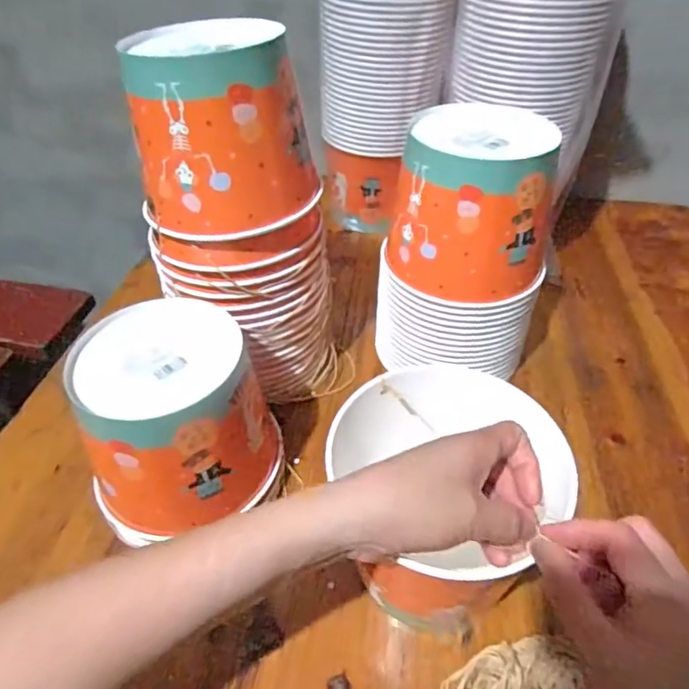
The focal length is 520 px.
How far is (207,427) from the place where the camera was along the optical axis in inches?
15.07

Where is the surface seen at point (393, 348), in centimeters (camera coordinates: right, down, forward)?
(5.4, 0.4, 58.2)

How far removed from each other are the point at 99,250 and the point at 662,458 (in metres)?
1.233

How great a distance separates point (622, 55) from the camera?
75.5 centimetres

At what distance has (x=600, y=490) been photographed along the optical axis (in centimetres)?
49.1

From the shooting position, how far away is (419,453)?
296 mm

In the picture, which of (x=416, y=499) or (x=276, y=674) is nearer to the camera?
(x=416, y=499)

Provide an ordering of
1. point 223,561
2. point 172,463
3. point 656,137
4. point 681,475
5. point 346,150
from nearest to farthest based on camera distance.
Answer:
point 223,561, point 172,463, point 681,475, point 346,150, point 656,137

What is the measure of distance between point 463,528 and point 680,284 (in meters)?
0.603

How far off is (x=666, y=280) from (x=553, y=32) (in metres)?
0.362

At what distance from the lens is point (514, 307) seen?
505 mm

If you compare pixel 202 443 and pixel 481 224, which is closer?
pixel 202 443

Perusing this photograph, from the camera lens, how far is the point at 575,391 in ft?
1.879

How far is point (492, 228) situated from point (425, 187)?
6.6 cm

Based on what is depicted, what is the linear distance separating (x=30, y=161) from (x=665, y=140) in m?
1.232

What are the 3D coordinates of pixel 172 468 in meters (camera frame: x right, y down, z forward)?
(-0.125, 0.089, 0.384)

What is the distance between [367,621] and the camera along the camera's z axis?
416mm

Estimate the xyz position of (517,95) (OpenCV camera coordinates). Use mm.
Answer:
(206, -299, 614)

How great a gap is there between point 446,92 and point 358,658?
2.077 feet

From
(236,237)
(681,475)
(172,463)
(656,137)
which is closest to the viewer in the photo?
(172,463)

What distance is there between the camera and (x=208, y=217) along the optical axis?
41.7 centimetres

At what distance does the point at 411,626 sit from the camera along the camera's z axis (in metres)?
0.411

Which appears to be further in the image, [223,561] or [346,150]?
[346,150]
